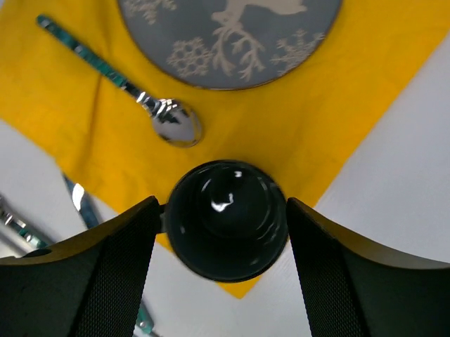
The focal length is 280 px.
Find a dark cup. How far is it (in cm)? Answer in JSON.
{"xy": [226, 226], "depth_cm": 27.5}
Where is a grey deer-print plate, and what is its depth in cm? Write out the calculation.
Position in the image: (211, 43)
Edge pixels: (138, 44), (318, 44)
Apparent size = 318 - 138 = 180 px
Physical size ≈ 16.7 cm
Distance from the camera = focal length * physical size / apparent size = 280 * 16.7 / 180 = 26.0 cm
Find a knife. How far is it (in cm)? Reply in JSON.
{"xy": [81, 200], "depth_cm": 29.5}
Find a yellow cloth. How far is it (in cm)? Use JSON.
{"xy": [297, 126], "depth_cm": 26.6}
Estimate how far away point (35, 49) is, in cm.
28.3
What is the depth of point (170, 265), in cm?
29.2
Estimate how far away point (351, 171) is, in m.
0.266
